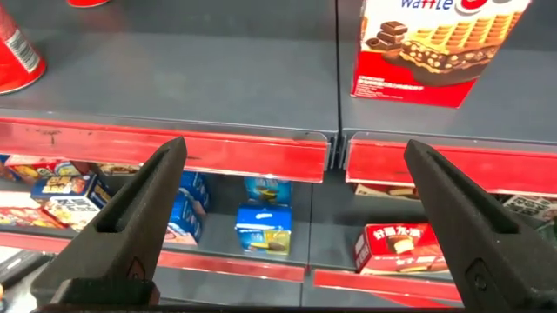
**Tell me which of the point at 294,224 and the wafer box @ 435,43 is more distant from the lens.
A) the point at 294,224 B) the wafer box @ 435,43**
A)

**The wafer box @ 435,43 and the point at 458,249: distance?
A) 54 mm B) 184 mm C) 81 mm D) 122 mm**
B)

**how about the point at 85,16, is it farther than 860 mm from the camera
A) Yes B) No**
B)

